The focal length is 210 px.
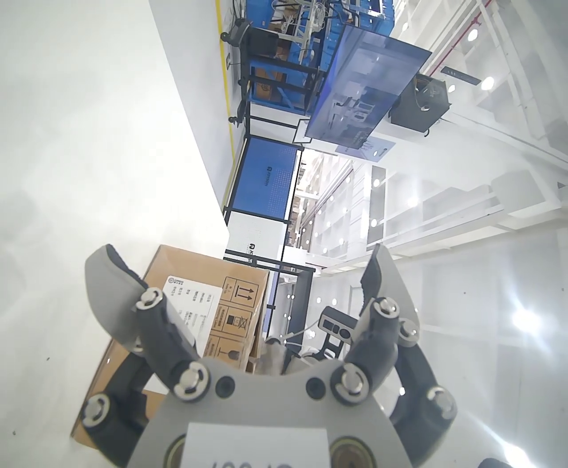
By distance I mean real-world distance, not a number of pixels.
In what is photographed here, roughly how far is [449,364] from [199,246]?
4571 millimetres

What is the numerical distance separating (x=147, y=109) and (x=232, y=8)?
2693 millimetres

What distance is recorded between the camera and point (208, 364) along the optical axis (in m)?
0.06

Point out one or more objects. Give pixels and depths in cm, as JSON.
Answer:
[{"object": "box", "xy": [208, 297], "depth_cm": 27.9}]

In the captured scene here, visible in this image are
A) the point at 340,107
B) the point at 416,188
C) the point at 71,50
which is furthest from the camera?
the point at 416,188

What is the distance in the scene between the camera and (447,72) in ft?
8.84

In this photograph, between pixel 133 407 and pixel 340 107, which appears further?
pixel 340 107

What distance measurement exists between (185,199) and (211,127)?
7.012 ft

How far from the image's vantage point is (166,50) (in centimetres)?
114.1

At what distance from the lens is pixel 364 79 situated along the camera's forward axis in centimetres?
202.9

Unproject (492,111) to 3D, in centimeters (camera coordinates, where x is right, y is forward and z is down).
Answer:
(354.6, 306.4, -202.3)

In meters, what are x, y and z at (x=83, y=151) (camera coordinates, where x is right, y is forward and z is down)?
(-0.136, 0.145, -0.062)

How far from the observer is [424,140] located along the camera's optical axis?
3.24m

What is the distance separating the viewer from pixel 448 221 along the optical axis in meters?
3.90

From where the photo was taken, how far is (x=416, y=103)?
2.82 metres

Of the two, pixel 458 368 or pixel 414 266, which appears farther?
pixel 414 266

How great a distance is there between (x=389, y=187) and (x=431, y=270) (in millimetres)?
1890

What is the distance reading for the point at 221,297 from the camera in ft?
0.92
